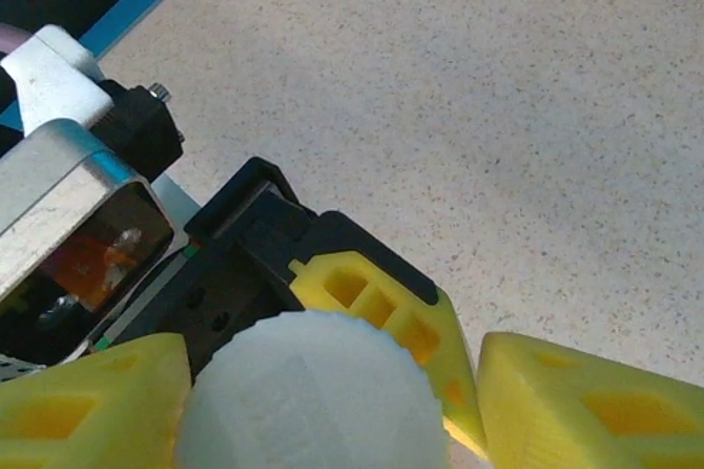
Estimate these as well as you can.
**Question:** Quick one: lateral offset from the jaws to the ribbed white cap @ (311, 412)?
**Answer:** Left by 0.3 cm

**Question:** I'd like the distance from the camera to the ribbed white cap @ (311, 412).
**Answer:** About 7.5 cm

